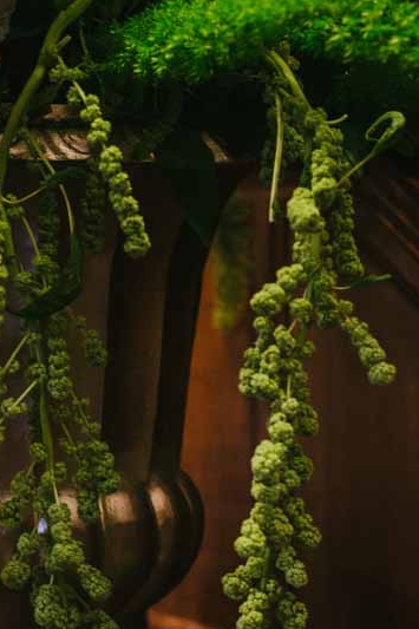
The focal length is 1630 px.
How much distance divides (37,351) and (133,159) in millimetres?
154

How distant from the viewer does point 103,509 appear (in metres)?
1.19

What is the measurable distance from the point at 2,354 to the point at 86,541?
0.49 feet

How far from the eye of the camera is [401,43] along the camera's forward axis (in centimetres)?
99

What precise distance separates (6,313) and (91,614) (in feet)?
0.84

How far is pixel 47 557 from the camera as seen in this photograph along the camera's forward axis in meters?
1.01

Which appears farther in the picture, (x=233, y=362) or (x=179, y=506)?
(x=233, y=362)

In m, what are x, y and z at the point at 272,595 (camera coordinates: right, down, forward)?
(0.04, 0.16, 0.95)

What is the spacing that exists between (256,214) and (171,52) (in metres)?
0.67

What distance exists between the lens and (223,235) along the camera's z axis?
117 centimetres

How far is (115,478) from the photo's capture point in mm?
1029

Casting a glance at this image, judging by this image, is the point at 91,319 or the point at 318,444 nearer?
the point at 91,319

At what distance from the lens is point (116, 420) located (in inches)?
48.5

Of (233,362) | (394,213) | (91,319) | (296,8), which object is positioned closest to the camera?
(296,8)

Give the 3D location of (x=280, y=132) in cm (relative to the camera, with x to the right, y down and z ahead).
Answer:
(4, -11, 102)

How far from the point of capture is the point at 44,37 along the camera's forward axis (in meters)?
1.12

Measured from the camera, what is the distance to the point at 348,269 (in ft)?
3.35

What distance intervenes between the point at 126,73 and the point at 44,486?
27cm

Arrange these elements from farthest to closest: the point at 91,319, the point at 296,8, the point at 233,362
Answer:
the point at 233,362, the point at 91,319, the point at 296,8

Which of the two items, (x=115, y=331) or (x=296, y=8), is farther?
(x=115, y=331)

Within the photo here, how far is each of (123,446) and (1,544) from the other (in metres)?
0.14

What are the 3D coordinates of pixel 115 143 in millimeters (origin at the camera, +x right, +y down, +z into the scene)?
(-63, -113, 1102)

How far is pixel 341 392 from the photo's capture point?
155 centimetres
